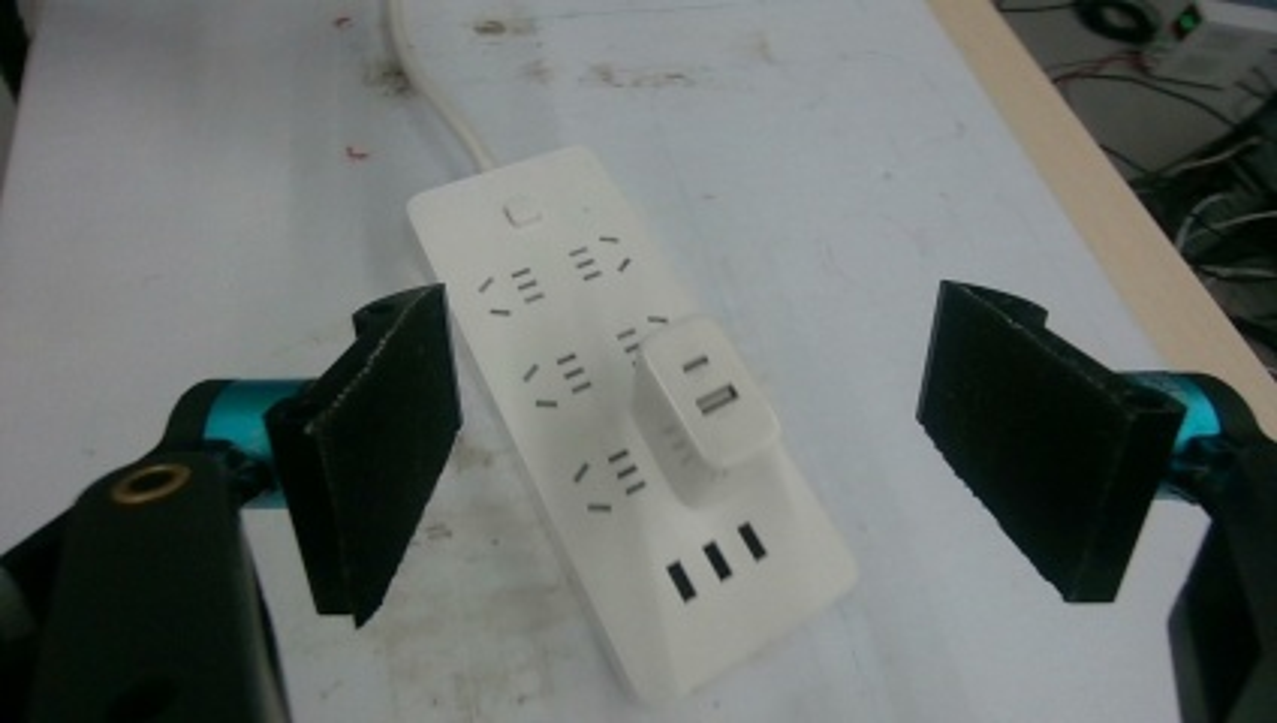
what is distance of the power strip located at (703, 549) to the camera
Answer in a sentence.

The z-distance from the camera to the power strip located at (703, 549) is 21.6 cm.

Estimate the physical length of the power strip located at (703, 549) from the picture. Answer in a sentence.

The length of the power strip located at (703, 549) is about 21.2 cm.

